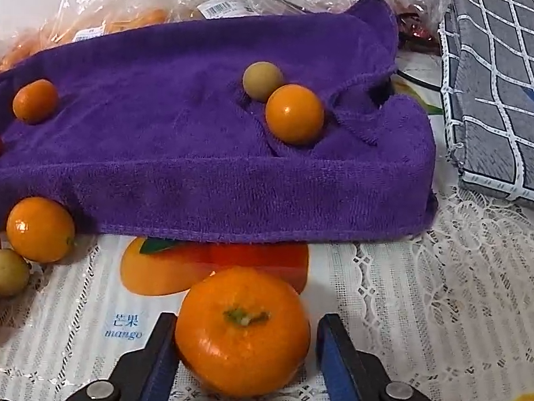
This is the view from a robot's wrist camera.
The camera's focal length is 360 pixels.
**Move the purple towel at x=154, y=142, not the camera: which way, horizontally, gets it centred in the image?**
right

**in this photo, which way does the purple towel at x=154, y=142 have to slide to end up at the small orange fruit at x=294, y=114: right or left?**
right

**Would the small orange fruit at x=294, y=114 be narrow enough to fit between fingers spread 6 cm apart? (Y/N)**
Y

